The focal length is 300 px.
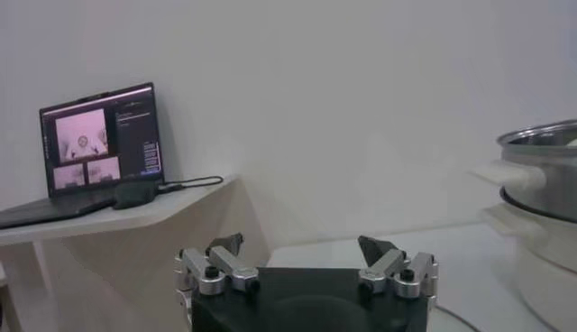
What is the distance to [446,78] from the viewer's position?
0.634 meters

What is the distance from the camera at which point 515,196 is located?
358 mm

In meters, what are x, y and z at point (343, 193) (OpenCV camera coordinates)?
(0.128, 0.062, 0.707)

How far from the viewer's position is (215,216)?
30.65 inches

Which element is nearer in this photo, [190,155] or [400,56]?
[400,56]

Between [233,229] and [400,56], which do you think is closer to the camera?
[400,56]

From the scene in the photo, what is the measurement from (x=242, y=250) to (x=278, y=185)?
201 millimetres

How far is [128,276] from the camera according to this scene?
857 millimetres

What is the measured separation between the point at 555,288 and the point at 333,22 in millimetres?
602

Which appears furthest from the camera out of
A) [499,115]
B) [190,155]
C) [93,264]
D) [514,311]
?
[93,264]

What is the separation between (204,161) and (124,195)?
0.274 meters

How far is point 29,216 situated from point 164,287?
1.359 ft

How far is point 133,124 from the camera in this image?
0.754 meters

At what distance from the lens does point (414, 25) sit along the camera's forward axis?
0.633 meters

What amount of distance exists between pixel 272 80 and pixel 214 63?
0.509 feet

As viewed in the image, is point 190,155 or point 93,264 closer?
point 190,155

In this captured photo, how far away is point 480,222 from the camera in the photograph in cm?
65.5

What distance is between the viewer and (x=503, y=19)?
60.1 centimetres

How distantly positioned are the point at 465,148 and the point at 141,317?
97.9 cm

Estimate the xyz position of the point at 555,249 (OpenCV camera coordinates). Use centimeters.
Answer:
(28.3, 8.7, 31.3)

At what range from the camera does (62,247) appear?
88.7 centimetres

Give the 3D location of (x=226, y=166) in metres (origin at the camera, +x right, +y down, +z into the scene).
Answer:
(-0.161, -0.002, 0.754)

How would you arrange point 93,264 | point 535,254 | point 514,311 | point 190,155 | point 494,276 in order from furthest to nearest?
point 93,264, point 190,155, point 494,276, point 514,311, point 535,254
